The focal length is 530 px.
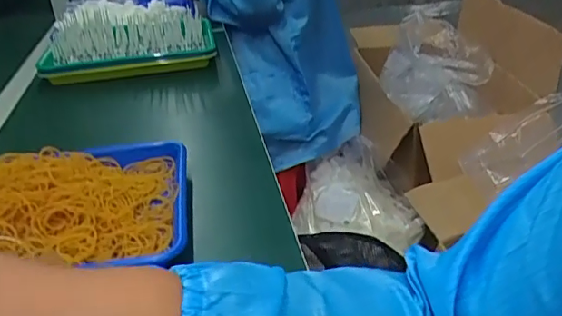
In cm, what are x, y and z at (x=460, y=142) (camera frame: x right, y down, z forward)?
(42.2, -3.7, 124.3)

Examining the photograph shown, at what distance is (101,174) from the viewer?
0.613m

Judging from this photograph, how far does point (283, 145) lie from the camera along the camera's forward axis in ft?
4.510

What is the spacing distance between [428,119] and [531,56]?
0.414 metres

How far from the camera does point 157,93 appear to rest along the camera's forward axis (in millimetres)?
957

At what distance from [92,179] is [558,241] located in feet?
1.613

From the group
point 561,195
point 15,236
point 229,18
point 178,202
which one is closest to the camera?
point 561,195

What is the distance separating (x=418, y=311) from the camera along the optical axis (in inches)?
14.05

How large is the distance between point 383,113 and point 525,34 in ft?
1.491

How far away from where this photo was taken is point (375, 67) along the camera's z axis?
150.1 centimetres

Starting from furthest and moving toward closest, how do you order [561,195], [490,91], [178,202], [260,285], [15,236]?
[490,91]
[178,202]
[15,236]
[260,285]
[561,195]

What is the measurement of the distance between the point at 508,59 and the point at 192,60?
0.890m

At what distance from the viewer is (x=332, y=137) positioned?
141.8cm

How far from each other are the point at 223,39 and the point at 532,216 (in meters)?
0.952

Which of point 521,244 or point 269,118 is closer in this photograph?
point 521,244

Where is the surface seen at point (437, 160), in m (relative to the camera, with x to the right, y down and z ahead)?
(0.357, 0.005, 1.212)

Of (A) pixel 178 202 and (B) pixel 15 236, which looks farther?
(A) pixel 178 202

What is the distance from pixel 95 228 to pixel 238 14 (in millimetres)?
708

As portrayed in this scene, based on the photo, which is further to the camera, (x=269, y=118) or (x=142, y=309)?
(x=269, y=118)

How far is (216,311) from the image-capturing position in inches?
12.12

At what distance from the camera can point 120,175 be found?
2.024ft

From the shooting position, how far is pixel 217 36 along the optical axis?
115.6 cm

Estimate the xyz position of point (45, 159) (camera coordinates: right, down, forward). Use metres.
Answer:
(-0.266, 0.001, 0.605)
